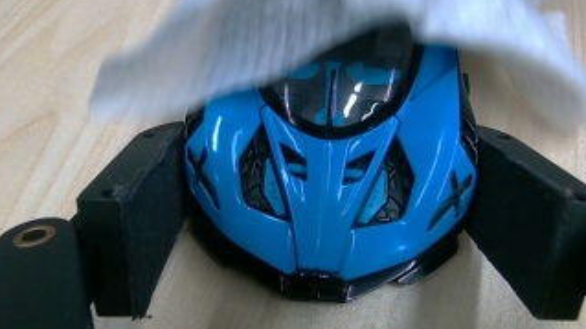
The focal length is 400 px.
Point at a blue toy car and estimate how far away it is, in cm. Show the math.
Location: (331, 153)
Edge pixels: (196, 212), (474, 130)
Span in pixels = √((474 − 196)² + (212 − 130)²) = 290 px
Physical span ≈ 6.0 cm
Depth = focal length × physical span / span in pixels = 400 × 6.0 / 290 = 8.3 cm
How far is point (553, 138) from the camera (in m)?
0.114
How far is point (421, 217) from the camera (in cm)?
7.7
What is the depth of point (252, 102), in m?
0.088
